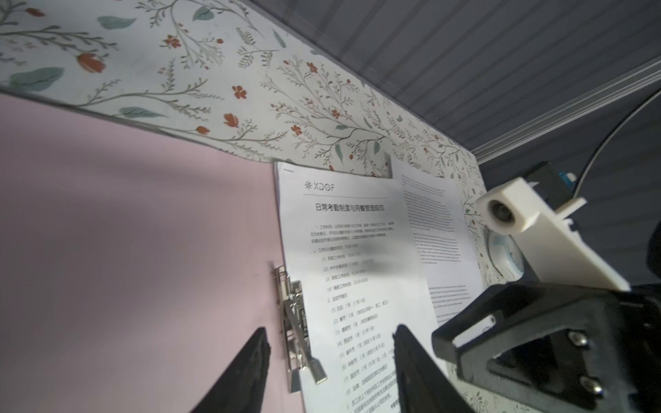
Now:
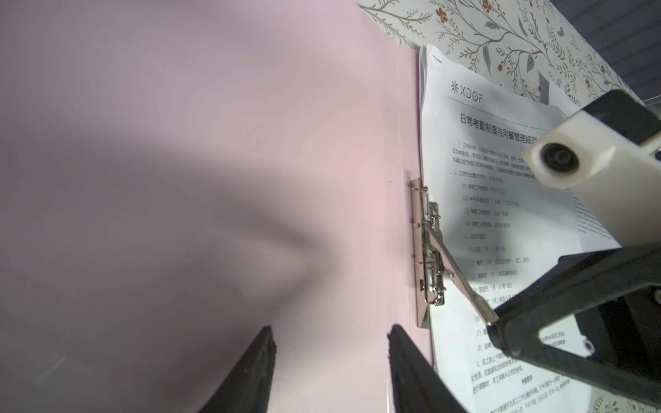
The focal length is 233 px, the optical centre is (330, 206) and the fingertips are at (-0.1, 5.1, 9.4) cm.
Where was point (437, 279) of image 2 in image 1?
[302, 346]
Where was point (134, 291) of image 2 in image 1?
out of view
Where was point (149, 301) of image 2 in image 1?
out of view
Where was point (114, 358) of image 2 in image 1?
out of view
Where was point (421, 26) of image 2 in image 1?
[278, 143]
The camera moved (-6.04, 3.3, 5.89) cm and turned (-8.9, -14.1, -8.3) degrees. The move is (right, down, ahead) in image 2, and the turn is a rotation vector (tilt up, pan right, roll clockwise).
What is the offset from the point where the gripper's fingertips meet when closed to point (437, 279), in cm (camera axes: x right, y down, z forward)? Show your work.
Match in image 1: (302, 346)
Lens distortion: small
With the camera's turn undone = (302, 346) rotated by (8.9, 14.1, 8.3) degrees = (344, 299)
Parallax in x = 344 - 437 = -93 px
Pixels from centre = 344 - 330 = 14 px
Depth = (focal length * move right - pixels from centre * move ahead) / parallax = (233 * (-6.04) - 14 * 5.89) / (-93) = (-1407.32 - 82.46) / (-93) = -1489.78 / (-93) = 16.0 cm
Right of the camera: about 7.3 cm
Down from the camera: about 4.7 cm
Offset = (right, down, depth) - fingertips = (7.3, 4.7, 16.0) - (-0.1, 5.1, 9.4) = (7.4, -0.4, 6.6) cm
If I closed now, would that point be between the fingertips? no
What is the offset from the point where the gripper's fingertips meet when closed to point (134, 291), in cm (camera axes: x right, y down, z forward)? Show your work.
Match in image 1: out of view, so can't triangulate
Depth by eye: about 9.6 cm
Right of the camera: about -8.2 cm
Down from the camera: about 3.3 cm
Offset = (right, down, depth) - fingertips = (-8.2, 3.3, 9.6) - (-0.1, 5.1, 9.4) = (-8.1, -1.8, 0.2) cm
If I closed now, would that point be between the fingertips? no
